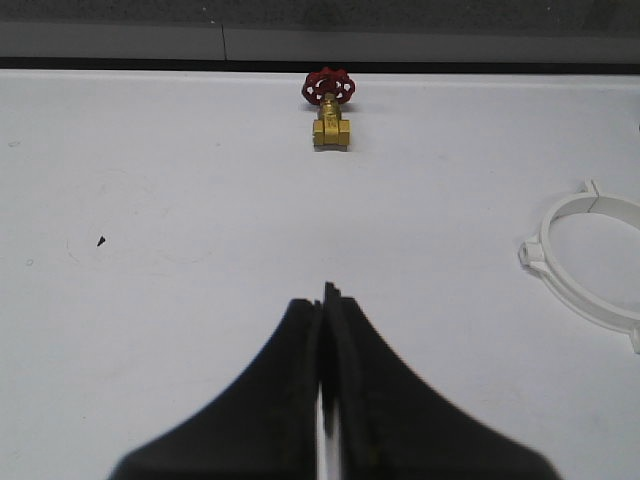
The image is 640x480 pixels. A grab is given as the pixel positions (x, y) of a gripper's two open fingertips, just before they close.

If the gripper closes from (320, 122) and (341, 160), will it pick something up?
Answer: No

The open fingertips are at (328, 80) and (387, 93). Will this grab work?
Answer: No

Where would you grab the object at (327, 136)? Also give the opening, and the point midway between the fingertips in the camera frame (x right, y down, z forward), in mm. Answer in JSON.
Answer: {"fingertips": [[295, 90], [355, 105]], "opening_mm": 62, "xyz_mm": [4, -118, 484]}

